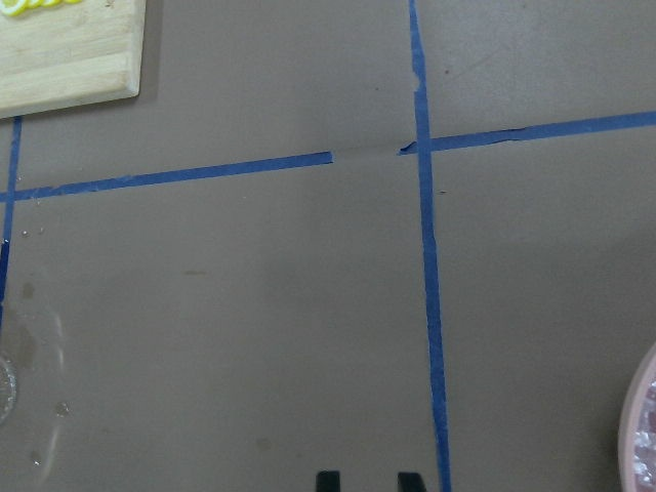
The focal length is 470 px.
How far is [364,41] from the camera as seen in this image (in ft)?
1.276

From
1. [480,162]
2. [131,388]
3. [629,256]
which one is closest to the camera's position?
[629,256]

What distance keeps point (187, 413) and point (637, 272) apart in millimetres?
339

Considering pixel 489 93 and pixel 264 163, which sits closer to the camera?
pixel 489 93

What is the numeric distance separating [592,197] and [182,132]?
331 millimetres

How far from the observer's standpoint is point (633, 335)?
0.984ft

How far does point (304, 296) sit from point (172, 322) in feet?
0.378

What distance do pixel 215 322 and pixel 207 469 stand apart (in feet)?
0.364

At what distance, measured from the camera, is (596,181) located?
324 mm

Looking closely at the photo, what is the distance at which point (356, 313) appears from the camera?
35.2 centimetres

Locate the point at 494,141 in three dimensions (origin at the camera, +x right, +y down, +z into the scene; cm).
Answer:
(12.1, -7.5, 34.6)

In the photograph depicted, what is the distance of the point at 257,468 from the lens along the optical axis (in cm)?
35.0

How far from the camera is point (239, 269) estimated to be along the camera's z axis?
15.07 inches

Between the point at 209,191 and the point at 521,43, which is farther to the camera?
the point at 209,191

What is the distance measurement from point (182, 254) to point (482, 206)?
24.3 centimetres

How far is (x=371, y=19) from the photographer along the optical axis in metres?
0.391

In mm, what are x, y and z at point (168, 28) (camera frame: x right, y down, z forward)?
(-151, -203, 445)

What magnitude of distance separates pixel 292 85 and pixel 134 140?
155mm

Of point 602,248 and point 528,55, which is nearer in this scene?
point 602,248

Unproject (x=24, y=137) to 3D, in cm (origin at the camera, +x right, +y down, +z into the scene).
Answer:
(-30.3, -10.6, 46.9)

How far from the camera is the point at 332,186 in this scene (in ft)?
1.227

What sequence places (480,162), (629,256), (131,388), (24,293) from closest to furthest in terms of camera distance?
1. (629,256)
2. (480,162)
3. (131,388)
4. (24,293)

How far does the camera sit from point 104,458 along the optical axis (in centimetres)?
38.4
